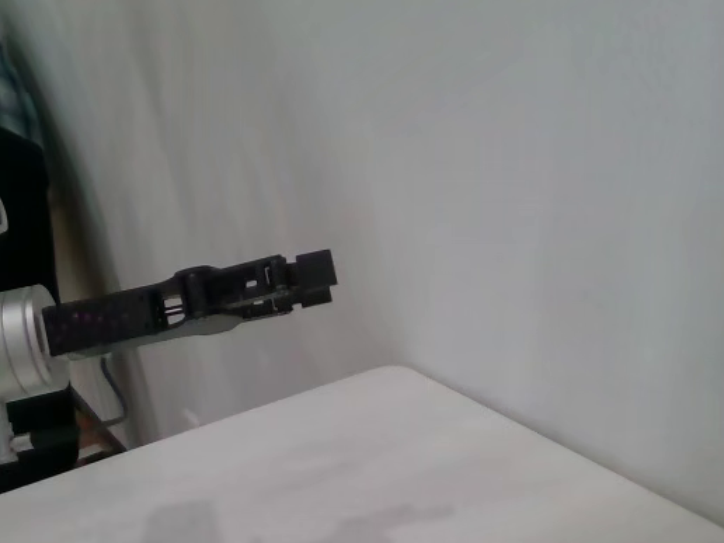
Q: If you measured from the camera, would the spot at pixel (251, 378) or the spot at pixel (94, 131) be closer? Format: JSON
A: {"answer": "spot at pixel (251, 378)"}
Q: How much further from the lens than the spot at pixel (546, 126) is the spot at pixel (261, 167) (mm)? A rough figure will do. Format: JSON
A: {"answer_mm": 366}
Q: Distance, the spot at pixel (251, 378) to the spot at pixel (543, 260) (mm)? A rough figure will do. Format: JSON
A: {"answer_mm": 625}
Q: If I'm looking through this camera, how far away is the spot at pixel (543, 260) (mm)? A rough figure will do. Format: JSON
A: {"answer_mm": 601}
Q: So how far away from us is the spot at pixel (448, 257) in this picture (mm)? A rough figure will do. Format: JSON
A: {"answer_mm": 695}
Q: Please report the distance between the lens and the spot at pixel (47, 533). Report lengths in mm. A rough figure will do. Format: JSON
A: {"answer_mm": 594}
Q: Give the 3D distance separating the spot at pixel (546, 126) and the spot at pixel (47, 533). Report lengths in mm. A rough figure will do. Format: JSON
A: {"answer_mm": 443}
